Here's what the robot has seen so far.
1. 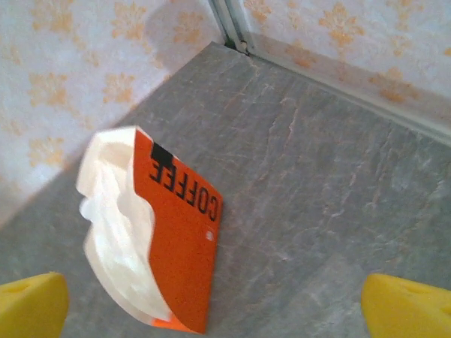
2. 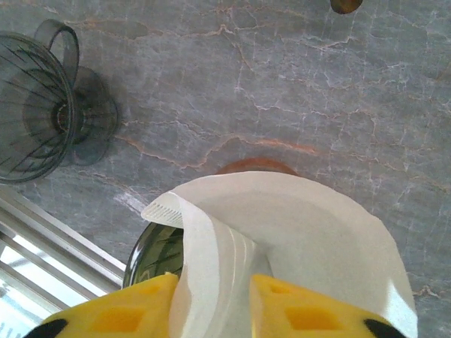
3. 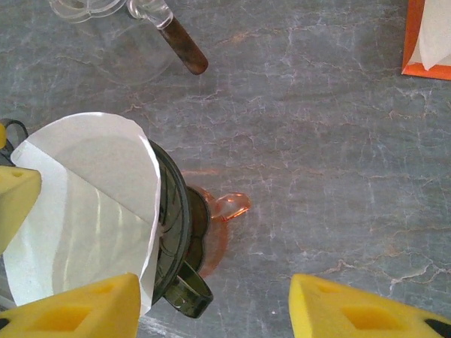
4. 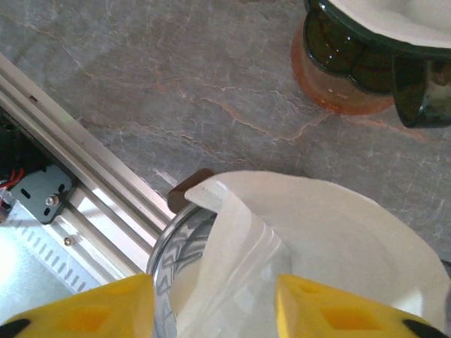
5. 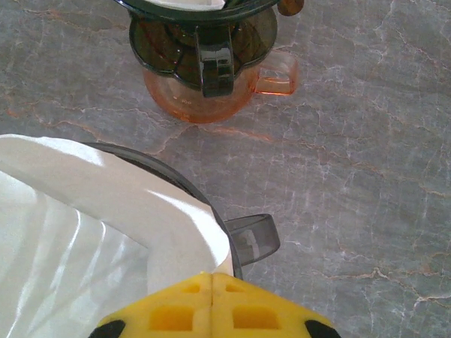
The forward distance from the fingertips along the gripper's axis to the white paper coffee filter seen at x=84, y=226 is 2.2 inches.
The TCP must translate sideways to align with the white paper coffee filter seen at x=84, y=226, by 2.6 inches left.
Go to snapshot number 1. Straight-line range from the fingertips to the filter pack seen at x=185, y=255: 5.7 inches.
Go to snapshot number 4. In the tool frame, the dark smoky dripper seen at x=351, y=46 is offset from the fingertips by 3.0 inches right, 2.6 inches up and 4.3 inches forward.
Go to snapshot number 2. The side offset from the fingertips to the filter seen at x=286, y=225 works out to 1.2 inches right.
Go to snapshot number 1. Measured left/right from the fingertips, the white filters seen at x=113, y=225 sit 3.0 inches left.
